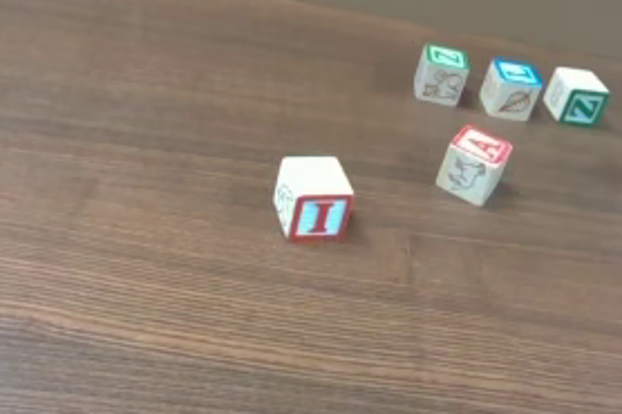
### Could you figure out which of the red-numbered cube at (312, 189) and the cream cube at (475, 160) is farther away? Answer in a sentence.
Of the red-numbered cube at (312, 189) and the cream cube at (475, 160), the one sitting further away is the cream cube.

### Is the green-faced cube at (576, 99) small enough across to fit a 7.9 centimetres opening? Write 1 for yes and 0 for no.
1

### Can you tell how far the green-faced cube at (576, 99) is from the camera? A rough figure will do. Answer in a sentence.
Looking through the camera, the green-faced cube at (576, 99) is about 51 centimetres away.

